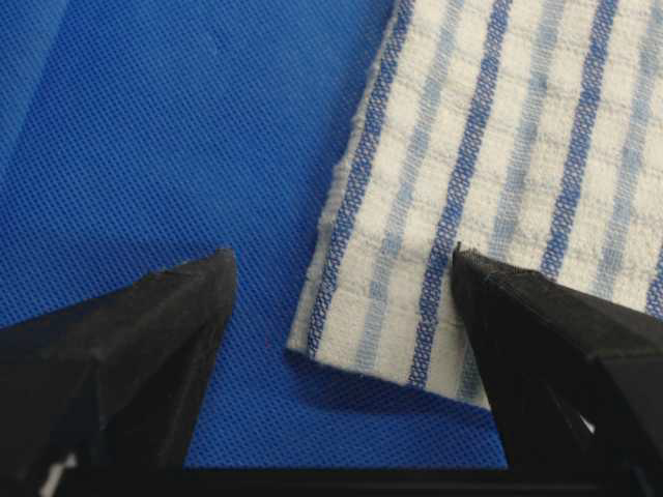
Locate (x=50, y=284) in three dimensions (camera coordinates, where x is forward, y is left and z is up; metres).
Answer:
(0.158, 0.065, -0.010)

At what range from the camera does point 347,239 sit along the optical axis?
15.1cm

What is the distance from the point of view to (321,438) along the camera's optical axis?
6.02 inches

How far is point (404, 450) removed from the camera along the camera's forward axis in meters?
0.153

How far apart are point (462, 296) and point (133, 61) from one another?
0.330 ft

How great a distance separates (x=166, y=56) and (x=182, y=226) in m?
0.043

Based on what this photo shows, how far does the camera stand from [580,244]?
158 millimetres

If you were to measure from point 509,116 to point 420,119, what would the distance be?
0.023m

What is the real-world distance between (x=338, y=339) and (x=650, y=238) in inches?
3.13

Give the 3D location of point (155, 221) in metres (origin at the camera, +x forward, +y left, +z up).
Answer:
(0.159, 0.040, 0.006)

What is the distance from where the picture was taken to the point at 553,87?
163 mm

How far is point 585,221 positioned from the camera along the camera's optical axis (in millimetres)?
159

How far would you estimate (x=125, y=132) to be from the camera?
162 millimetres

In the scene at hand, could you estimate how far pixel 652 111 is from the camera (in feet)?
0.532

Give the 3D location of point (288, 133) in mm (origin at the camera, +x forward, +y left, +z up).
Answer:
(162, 8, 27)

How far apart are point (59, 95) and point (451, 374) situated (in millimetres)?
117

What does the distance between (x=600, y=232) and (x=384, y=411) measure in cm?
6.7

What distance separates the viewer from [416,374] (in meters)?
0.149
